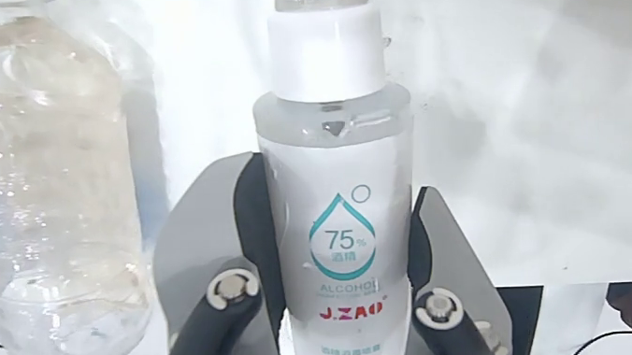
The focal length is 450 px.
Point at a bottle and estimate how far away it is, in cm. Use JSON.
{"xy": [333, 124], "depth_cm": 10.3}
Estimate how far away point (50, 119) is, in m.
0.159
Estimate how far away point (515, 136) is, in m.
0.221
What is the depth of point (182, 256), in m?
0.100
